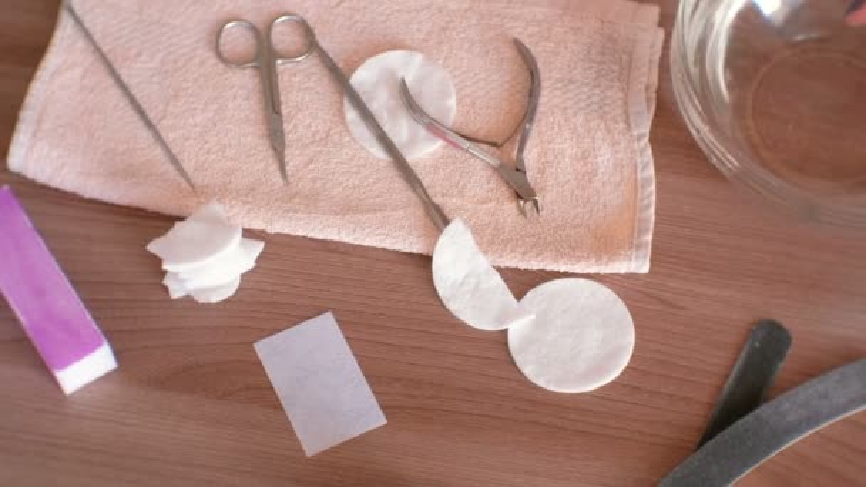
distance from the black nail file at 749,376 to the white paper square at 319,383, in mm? 200 millimetres
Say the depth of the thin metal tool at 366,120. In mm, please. 652 millimetres
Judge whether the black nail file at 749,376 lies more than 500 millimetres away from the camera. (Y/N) Y
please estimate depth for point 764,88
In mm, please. 668 millimetres
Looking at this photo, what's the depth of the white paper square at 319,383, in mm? 607 millimetres
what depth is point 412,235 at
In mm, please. 633 millimetres
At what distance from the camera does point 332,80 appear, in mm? 666 millimetres
